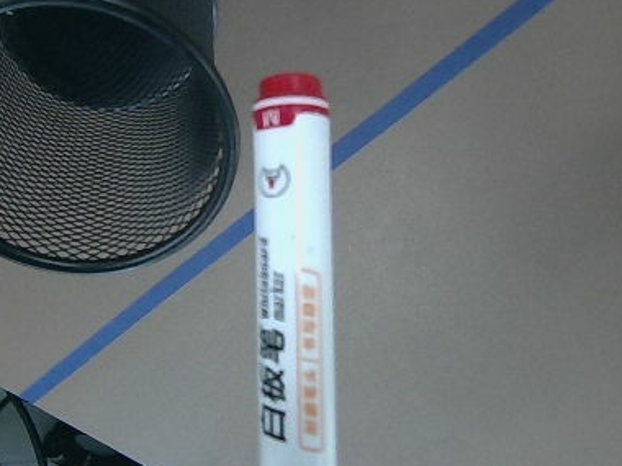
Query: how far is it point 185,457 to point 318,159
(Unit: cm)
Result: 36.8
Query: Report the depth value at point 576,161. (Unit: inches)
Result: 14.0
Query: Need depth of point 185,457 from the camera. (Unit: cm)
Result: 46.1
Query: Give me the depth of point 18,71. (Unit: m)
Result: 0.285
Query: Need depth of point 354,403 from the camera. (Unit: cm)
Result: 44.8
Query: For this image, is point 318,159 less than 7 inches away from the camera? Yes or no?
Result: yes
